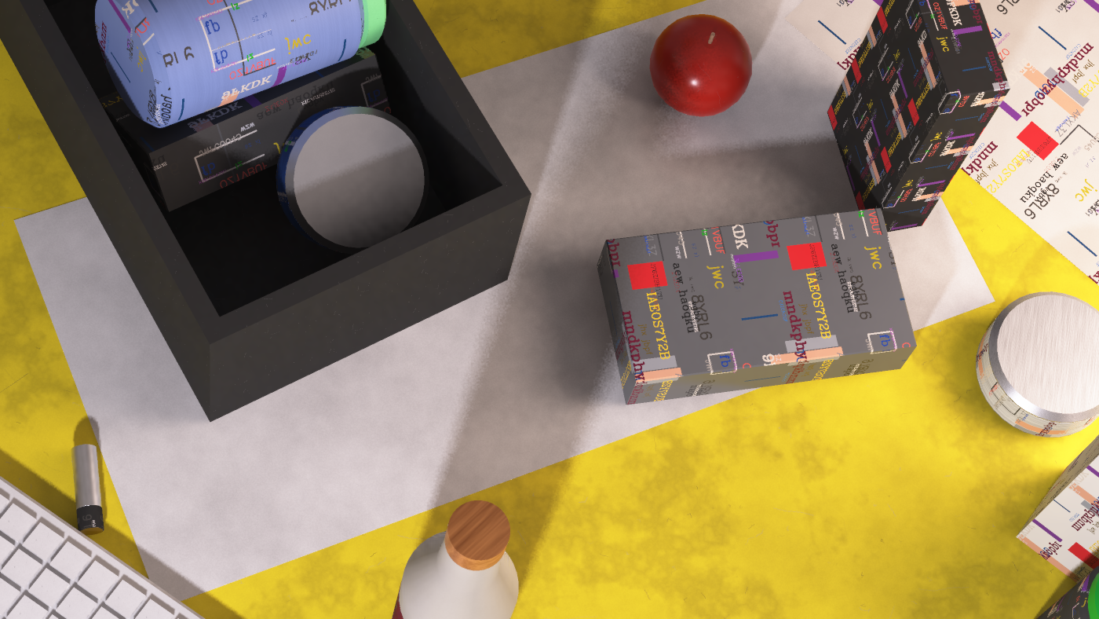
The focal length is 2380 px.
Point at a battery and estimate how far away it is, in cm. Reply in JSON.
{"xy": [87, 489], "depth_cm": 134.3}
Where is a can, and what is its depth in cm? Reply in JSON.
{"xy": [1042, 364], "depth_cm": 142.8}
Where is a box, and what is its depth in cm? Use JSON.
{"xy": [915, 104], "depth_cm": 136.8}
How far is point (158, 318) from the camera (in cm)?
138.5
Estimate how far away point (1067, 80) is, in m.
1.55
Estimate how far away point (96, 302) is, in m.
1.40
